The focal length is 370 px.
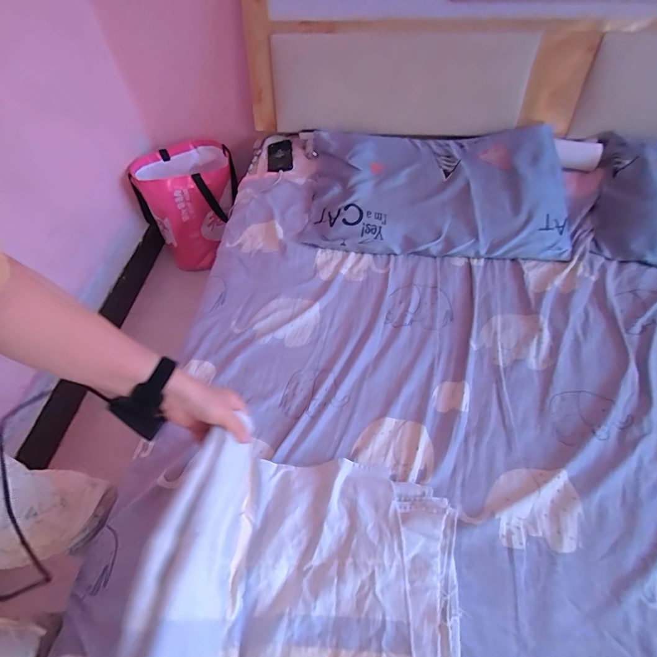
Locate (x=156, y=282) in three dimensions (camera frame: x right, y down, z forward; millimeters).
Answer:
(-709, -191, 1534)

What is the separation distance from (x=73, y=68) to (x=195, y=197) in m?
0.551

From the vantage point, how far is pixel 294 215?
1.071 m

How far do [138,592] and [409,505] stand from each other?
410mm

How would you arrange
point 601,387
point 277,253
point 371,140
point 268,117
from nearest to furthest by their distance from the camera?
1. point 601,387
2. point 277,253
3. point 371,140
4. point 268,117

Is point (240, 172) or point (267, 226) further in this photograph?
point (240, 172)

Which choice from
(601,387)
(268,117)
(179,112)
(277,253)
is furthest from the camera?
(179,112)

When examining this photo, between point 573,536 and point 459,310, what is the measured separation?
18.84 inches

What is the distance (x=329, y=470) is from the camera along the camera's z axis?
0.658 metres

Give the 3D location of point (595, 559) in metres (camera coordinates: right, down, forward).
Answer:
(0.424, 0.367, 0.591)

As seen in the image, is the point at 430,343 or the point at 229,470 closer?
the point at 229,470

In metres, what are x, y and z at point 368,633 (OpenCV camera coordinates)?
(0.055, 0.421, 0.512)

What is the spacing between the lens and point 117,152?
1346 mm

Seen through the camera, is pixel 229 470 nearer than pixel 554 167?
Yes

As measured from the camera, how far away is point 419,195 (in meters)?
1.079

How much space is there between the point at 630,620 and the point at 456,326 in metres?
0.553

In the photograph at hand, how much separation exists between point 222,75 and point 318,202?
1.965 feet

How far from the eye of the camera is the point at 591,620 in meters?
0.549

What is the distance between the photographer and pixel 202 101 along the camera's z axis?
130.9 cm

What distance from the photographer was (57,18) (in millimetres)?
1161

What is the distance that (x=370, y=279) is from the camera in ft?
3.087

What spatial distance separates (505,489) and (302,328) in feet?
1.664

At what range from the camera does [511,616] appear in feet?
1.813
